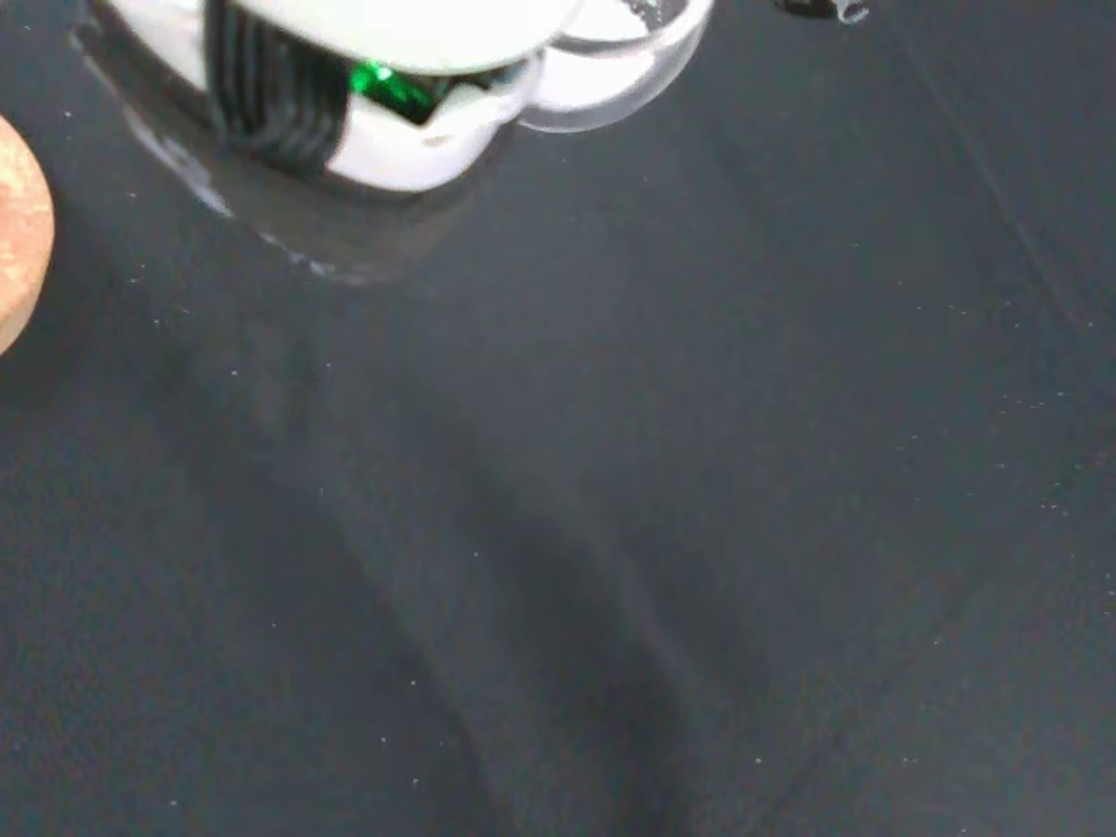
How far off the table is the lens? 0.296 m
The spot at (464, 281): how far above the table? 0.000 m
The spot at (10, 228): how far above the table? 0.028 m
